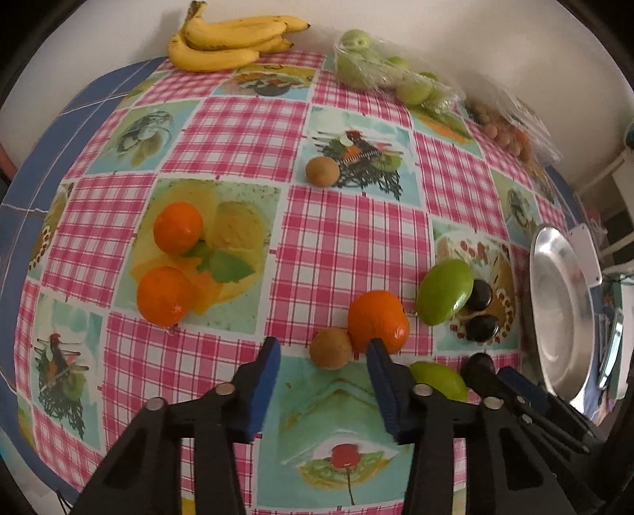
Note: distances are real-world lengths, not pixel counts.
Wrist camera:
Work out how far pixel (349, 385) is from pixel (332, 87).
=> 0.328 meters
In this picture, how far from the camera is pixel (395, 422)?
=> 0.066 meters
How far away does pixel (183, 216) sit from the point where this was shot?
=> 0.133 meters
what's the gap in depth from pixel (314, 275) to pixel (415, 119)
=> 0.080 meters
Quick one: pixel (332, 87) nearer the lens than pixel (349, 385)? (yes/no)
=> no
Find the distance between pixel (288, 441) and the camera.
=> 0.128 meters
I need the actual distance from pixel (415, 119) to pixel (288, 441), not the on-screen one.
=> 0.356 meters
